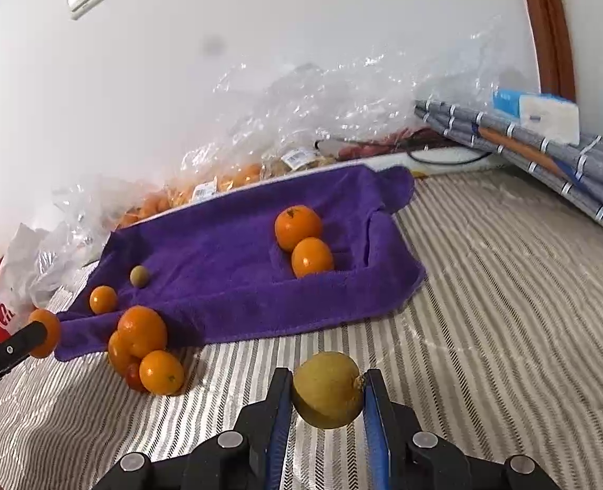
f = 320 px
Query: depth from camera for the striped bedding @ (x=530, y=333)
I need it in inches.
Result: 6.1
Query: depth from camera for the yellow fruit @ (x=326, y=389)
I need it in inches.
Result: 3.7
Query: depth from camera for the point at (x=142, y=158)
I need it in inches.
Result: 22.3
